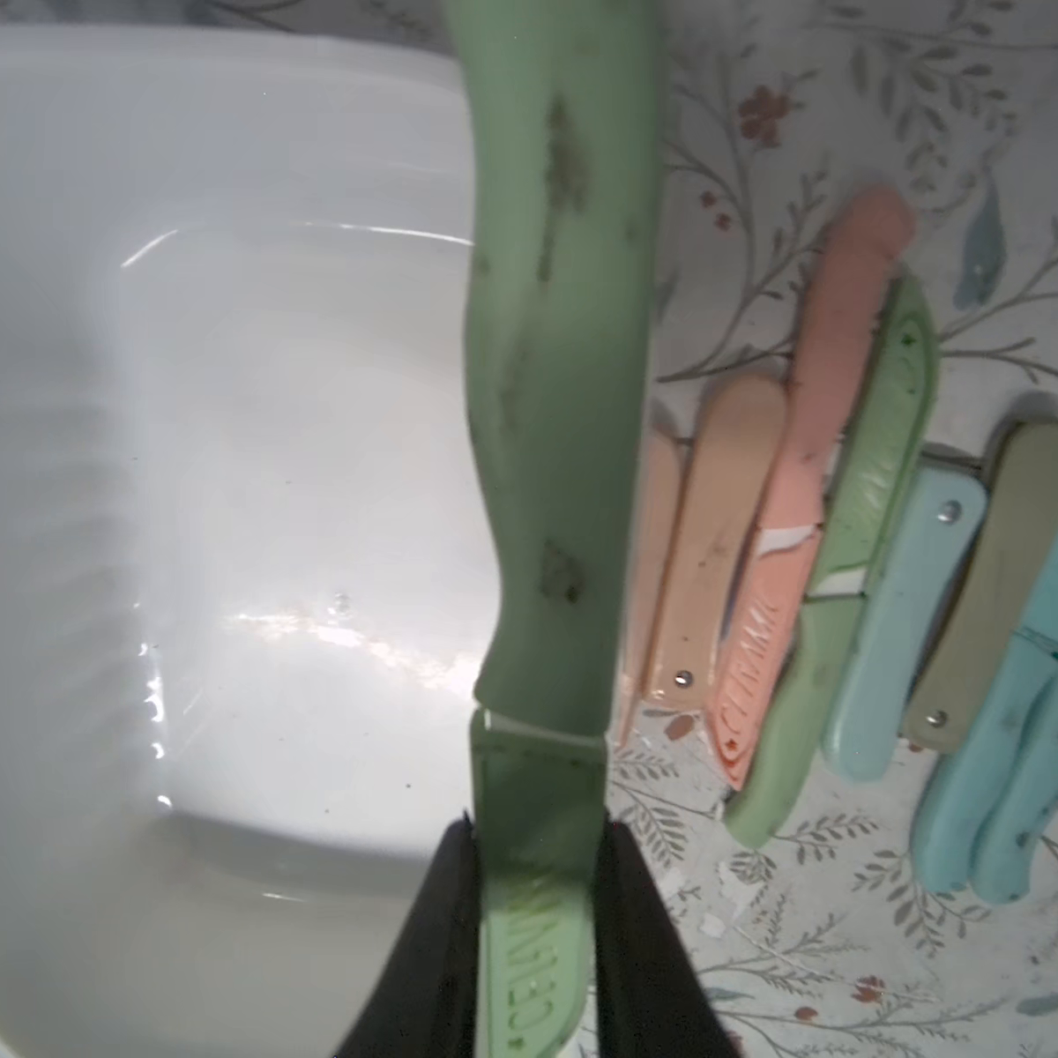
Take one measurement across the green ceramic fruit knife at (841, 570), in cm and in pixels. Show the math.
True span ≈ 17.0 cm
Edge pixels: (752, 848), (927, 305)
Apparent span = √((927 - 752)² + (848 - 305)²) = 571 px
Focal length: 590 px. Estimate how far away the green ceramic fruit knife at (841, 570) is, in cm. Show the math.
Depth = focal length · true span / apparent span = 590 · 17.0 / 571 = 17.6 cm
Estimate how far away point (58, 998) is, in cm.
16.2
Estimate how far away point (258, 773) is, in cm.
20.7
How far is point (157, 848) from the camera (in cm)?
20.0
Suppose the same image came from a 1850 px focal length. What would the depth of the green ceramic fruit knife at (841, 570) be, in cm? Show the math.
Depth = focal length · true span / apparent span = 1850 · 17.0 / 571 = 55.1 cm
